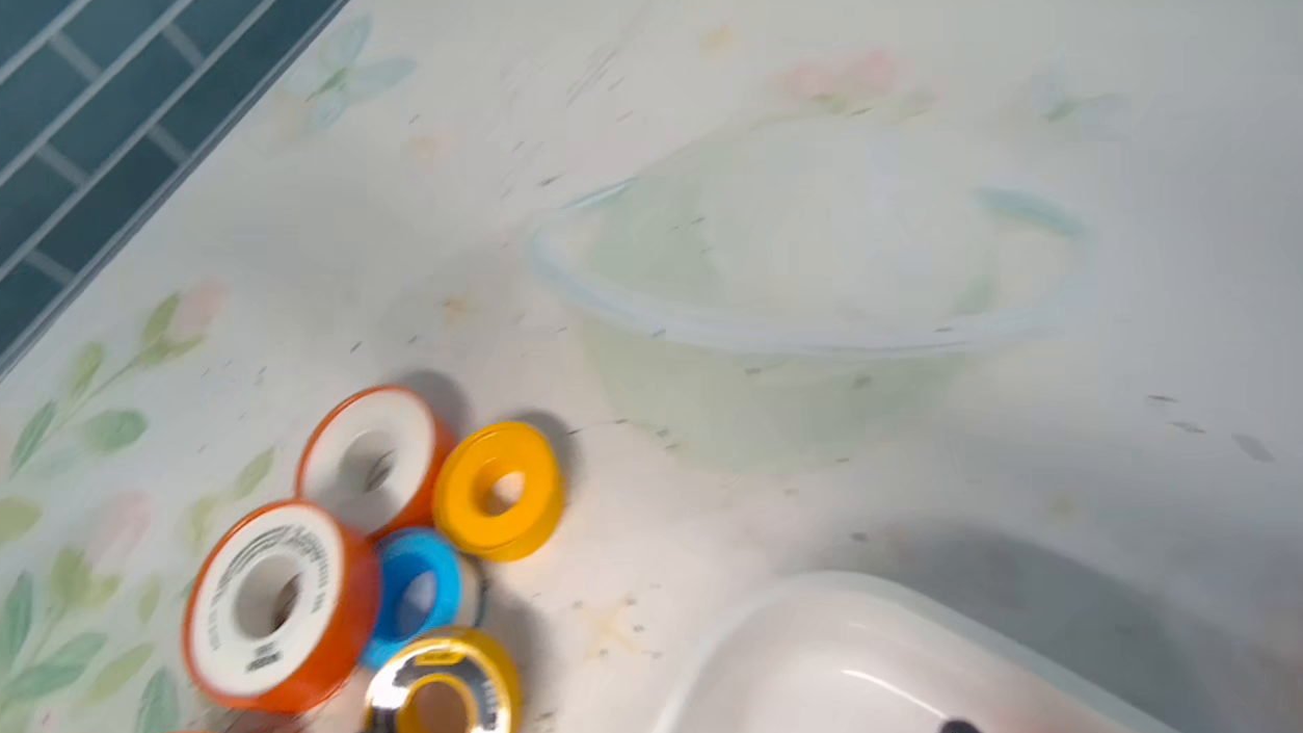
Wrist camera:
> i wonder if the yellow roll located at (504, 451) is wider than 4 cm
yep
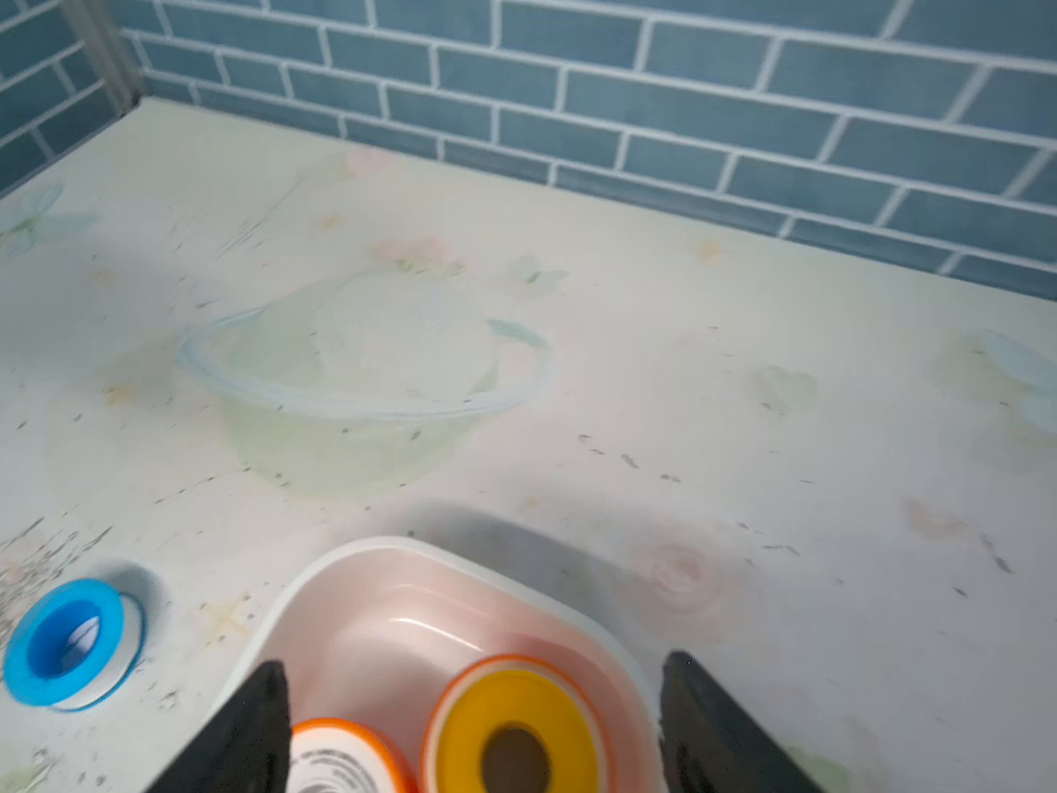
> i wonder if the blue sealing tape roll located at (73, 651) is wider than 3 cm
yep
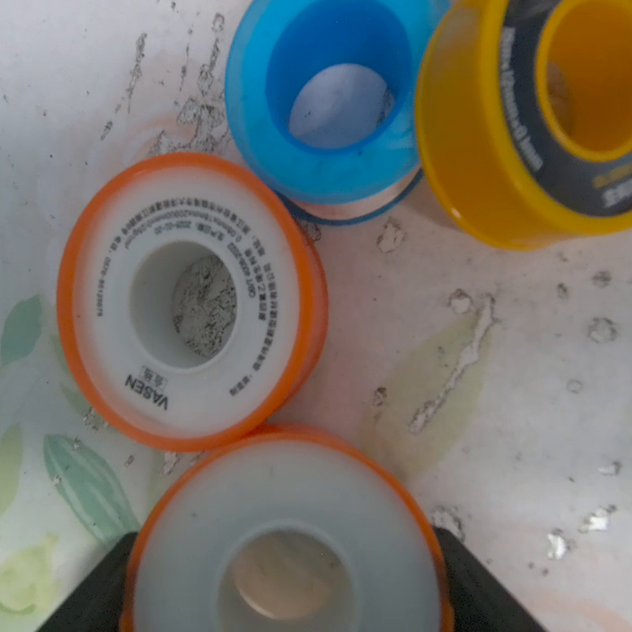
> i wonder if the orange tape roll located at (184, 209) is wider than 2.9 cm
yep
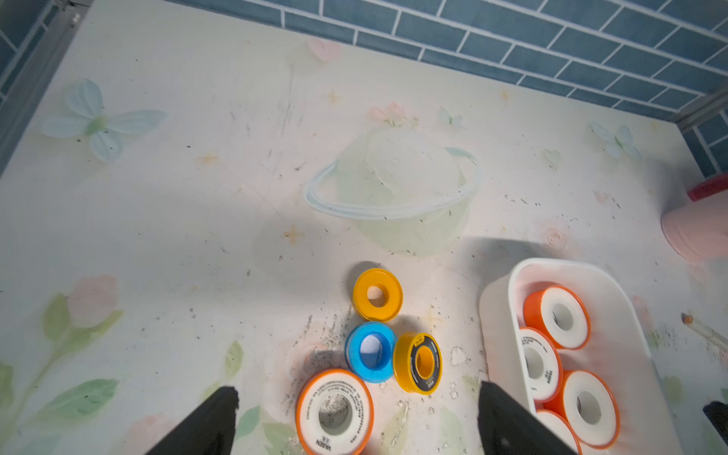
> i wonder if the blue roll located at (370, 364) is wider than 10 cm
nope
